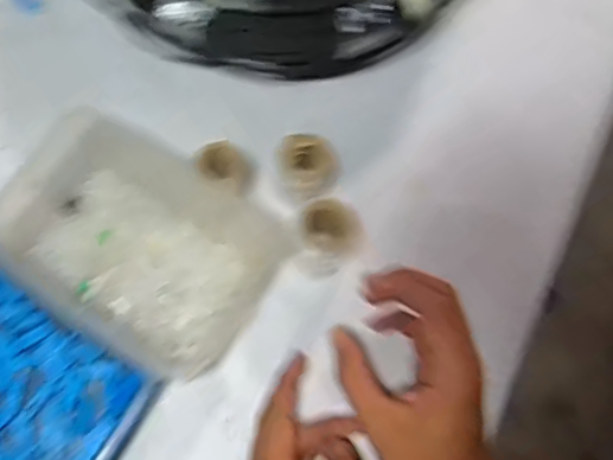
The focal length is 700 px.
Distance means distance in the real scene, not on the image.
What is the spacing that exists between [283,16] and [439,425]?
264 mm

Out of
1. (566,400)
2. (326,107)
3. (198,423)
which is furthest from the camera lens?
(566,400)

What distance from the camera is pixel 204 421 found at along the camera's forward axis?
473 mm

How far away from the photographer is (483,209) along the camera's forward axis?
1.818 feet

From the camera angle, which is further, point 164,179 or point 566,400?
point 566,400

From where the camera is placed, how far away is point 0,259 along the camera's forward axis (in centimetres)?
47.3

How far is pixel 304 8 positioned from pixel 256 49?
0.06 m

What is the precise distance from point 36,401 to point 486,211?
0.35 metres

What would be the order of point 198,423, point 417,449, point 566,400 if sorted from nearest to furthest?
1. point 417,449
2. point 198,423
3. point 566,400

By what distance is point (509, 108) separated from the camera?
0.56 m

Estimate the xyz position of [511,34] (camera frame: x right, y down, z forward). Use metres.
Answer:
(0.154, -0.152, 0.553)

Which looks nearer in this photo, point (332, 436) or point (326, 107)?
point (332, 436)

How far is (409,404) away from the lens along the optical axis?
427 millimetres

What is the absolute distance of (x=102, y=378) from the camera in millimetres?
466

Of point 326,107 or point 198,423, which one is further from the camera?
point 326,107

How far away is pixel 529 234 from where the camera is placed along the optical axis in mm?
544

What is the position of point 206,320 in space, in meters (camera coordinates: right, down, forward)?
(-0.072, 0.062, 0.501)

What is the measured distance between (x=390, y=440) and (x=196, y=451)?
0.12m

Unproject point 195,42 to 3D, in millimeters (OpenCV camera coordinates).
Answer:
(-81, -136, 486)

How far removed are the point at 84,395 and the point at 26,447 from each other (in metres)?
0.05

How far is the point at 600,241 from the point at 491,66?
0.82 m

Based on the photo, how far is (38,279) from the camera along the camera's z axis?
0.48m

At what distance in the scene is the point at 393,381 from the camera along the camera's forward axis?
49.4 cm
